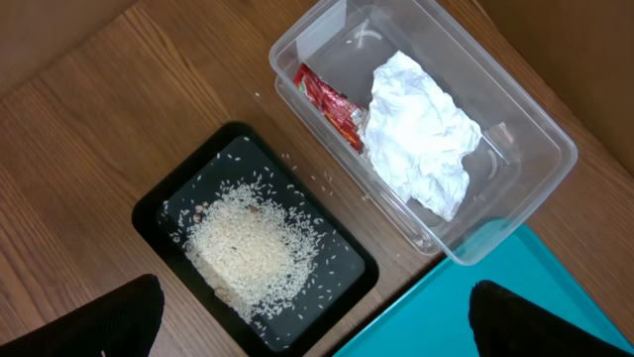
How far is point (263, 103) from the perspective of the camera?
17.55 inches

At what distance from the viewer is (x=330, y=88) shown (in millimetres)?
426

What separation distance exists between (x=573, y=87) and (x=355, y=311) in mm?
424

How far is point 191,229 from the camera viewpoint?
42.4 centimetres

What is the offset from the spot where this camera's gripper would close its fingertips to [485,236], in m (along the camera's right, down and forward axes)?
(0.190, 0.030, 0.266)

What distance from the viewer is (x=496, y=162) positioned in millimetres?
441

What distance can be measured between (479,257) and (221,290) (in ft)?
1.022

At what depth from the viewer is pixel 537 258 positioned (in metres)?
0.432

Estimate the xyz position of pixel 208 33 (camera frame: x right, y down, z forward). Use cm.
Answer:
(-15.6, -20.8, 45.4)

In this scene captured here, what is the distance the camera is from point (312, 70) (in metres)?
0.415

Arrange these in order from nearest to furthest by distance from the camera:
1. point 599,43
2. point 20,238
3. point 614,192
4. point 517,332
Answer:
point 517,332
point 599,43
point 20,238
point 614,192

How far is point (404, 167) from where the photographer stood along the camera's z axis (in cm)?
41.5

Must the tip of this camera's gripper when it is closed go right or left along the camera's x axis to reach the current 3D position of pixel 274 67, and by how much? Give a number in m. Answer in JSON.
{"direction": "left", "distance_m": 0.046}

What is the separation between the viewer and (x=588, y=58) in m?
0.395

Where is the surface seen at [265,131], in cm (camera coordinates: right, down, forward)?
(-7.2, -6.6, 44.2)

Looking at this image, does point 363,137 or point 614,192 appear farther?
point 614,192

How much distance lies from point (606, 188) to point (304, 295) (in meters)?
0.448

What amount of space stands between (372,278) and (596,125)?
0.377 m

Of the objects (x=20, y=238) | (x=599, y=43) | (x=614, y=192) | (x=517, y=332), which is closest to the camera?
(x=517, y=332)

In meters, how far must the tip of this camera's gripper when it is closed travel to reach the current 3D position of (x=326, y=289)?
0.345

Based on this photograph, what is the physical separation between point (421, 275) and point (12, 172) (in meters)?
0.564

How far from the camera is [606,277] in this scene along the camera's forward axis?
43.7 cm

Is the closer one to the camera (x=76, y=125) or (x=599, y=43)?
(x=599, y=43)

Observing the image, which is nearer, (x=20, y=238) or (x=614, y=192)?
(x=20, y=238)

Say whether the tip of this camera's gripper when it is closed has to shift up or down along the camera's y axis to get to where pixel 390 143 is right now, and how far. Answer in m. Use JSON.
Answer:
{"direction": "up", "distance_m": 0.080}

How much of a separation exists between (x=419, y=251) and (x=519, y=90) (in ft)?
0.744

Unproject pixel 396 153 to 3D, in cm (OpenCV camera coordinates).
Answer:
(10.0, -3.4, 41.0)
